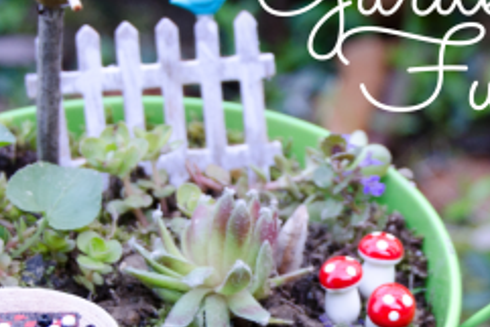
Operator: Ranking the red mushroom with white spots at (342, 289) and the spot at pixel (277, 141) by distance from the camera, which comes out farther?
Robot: The spot at pixel (277, 141)
